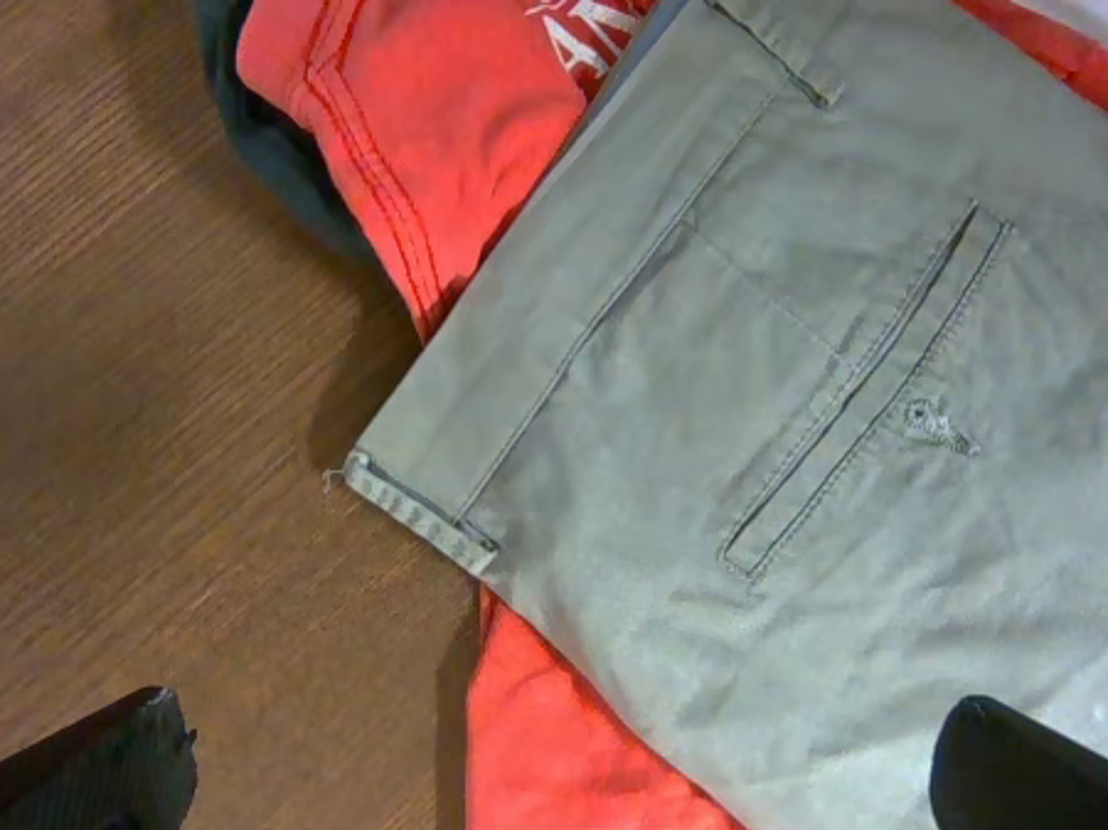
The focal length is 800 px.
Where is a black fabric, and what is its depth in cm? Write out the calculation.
Position in the image: (277, 149)
Opposite edges: (237, 154), (295, 126)
Apparent size = sqrt((295 - 237)^2 + (154 - 126)^2) = 64 px
Real size: about 1.8 cm
Depth = focal length * real size / apparent size = 800 * 1.8 / 64 = 22.5 cm
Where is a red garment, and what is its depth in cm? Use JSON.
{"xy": [434, 99], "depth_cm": 21.3}
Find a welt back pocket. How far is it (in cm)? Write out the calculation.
Position in the image: (850, 405)
Opposite edges: (728, 567), (997, 217)
Apparent size = sqrt((997 - 728)^2 + (567 - 217)^2) = 441 px
Real size: about 13.7 cm
Depth = focal length * real size / apparent size = 800 * 13.7 / 441 = 24.9 cm
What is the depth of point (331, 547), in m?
0.249
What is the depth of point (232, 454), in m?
0.249
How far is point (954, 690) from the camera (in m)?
0.240
